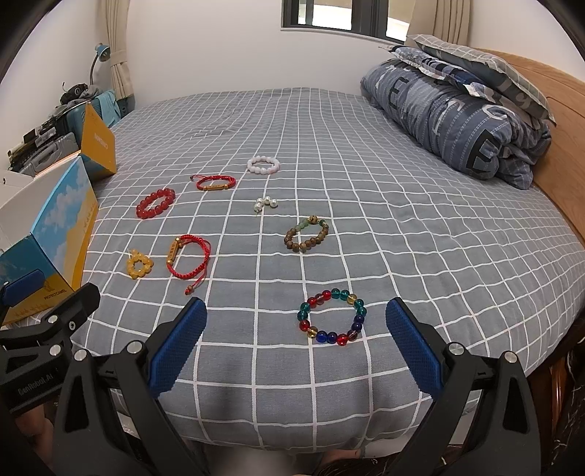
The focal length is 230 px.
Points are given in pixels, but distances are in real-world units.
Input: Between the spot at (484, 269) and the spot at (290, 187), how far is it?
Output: 33.6 cm
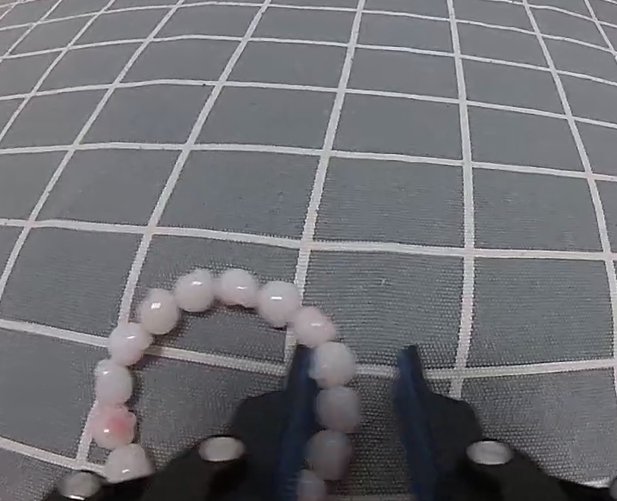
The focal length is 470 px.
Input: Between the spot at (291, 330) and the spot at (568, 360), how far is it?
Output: 7.8 cm
